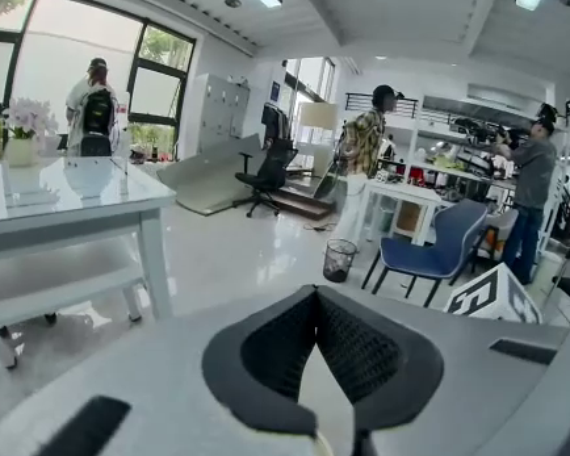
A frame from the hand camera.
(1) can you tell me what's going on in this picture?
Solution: it's a wide-angle view of a bright workshop or office with white tables, chairs, cluttered shelves and three people standing around, with a black gripper in the foreground.
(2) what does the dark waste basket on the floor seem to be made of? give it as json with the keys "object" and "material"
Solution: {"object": "waste basket", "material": "metal mesh"}
(3) Camera distance of the bin at pixel (340, 262) in feet?
Solution: Relative to the camera, the bin at pixel (340, 262) sits at a depth of 5 ft.
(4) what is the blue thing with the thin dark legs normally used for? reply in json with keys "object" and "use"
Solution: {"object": "chair", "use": "sitting on"}
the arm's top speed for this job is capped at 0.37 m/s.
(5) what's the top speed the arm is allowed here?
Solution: 0.37 m/s
(6) More than 4.4 ft between the camera and pixel (242, 129)? Write 1 for yes and 0 for no.
Solution: 1
